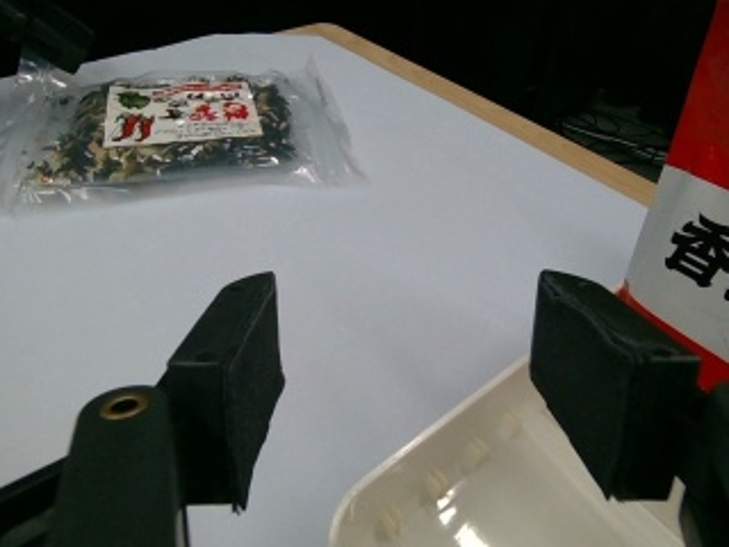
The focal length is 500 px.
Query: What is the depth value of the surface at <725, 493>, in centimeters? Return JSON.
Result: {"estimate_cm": 5.9}
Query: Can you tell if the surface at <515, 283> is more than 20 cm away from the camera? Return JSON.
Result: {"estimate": true}
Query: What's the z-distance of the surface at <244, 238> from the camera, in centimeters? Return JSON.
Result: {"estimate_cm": 33.9}
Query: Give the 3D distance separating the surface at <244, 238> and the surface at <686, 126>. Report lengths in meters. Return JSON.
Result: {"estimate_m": 0.257}
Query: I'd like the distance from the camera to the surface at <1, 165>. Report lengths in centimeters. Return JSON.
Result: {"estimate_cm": 37.6}
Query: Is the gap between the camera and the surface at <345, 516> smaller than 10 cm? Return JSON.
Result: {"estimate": false}
